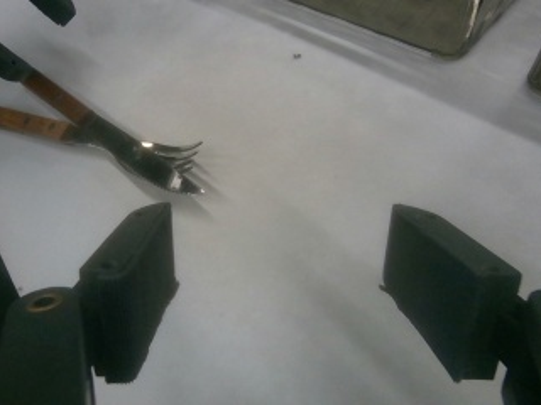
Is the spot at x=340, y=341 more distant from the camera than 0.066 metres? yes
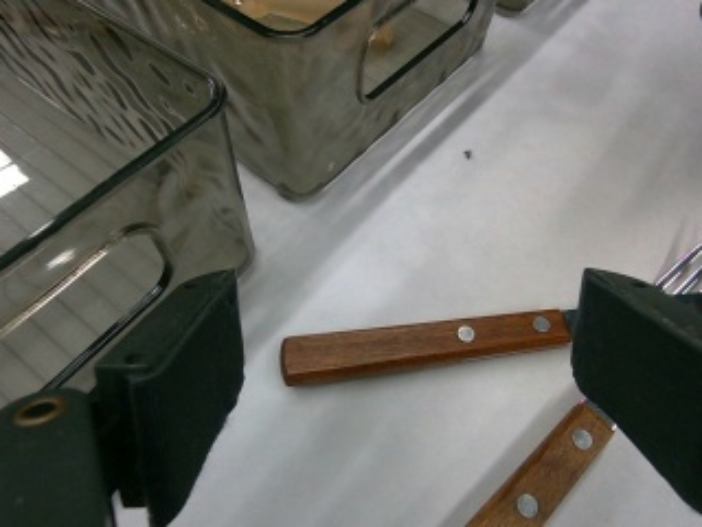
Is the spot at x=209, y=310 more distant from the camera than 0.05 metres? yes
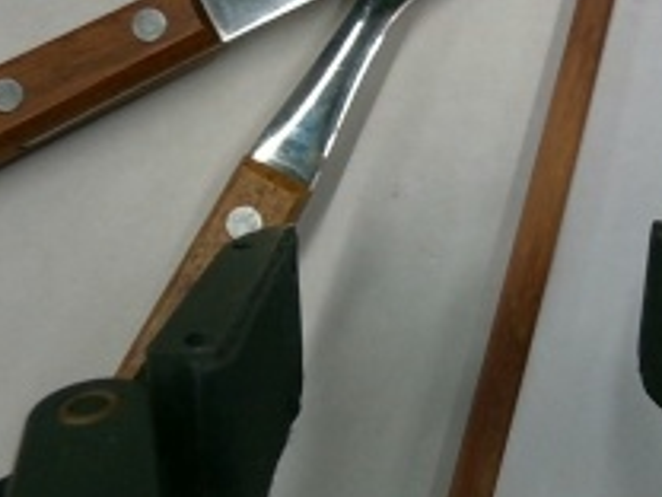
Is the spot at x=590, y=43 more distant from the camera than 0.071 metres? yes
